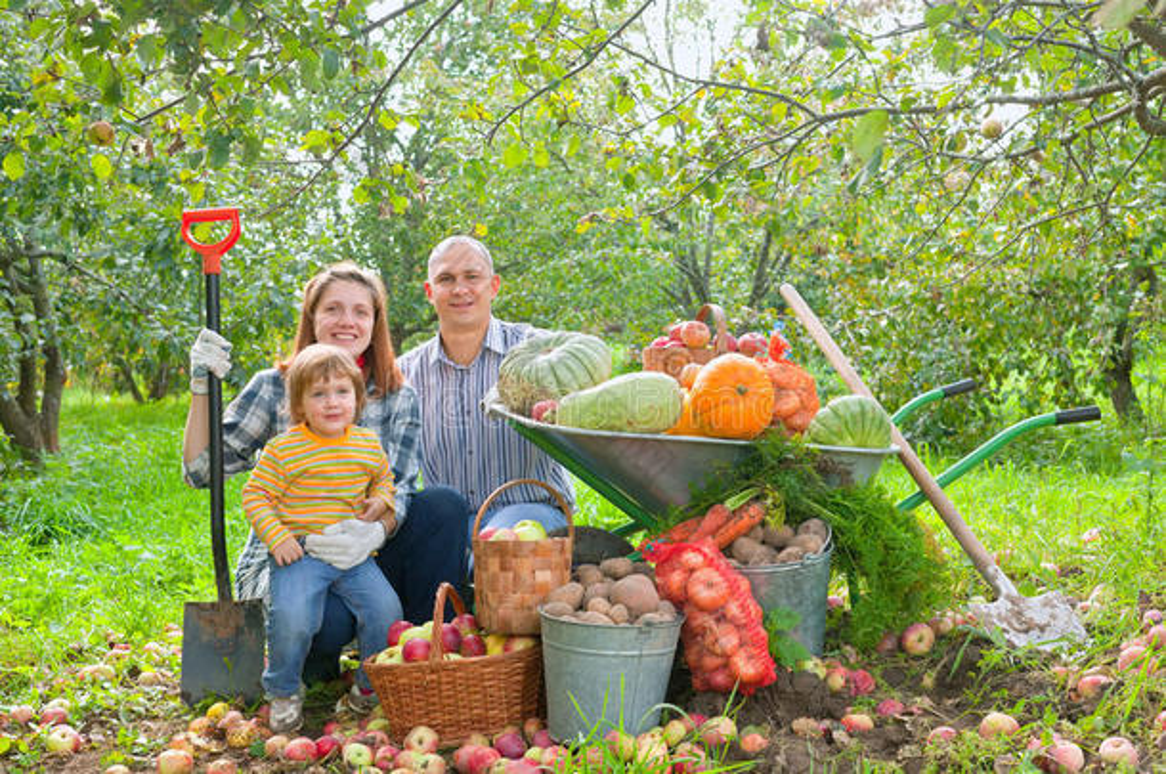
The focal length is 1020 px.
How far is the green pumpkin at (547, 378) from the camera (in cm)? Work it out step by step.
Edge pixels: (498, 397), (610, 346)
Physical size: about 38.5 cm
Size in pixels = sqrt((610 - 498)^2 + (397 - 346)^2) = 123 px
Distance = focal length * physical size / size in pixels = 1020 * 38.5 / 123 = 319.3 cm
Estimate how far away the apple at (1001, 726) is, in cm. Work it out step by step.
Edge pixels: (978, 730), (1019, 724)
Physical size: about 10.1 cm
Size in pixels = sqrt((1019 - 978)^2 + (730 - 724)^2) = 41 px
Distance = focal length * physical size / size in pixels = 1020 * 10.1 / 41 = 251.3 cm
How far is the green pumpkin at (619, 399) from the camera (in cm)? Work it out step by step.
Edge pixels: (557, 403), (682, 408)
Physical size: about 34.6 cm
Size in pixels = sqrt((682 - 557)^2 + (408 - 403)^2) = 125 px
Distance = focal length * physical size / size in pixels = 1020 * 34.6 / 125 = 282.3 cm
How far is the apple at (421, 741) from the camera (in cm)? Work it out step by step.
Edge pixels: (402, 742), (439, 742)
Physical size: about 9.5 cm
Size in pixels = 439 - 402 = 37 px
Distance = focal length * physical size / size in pixels = 1020 * 9.5 / 37 = 261.9 cm
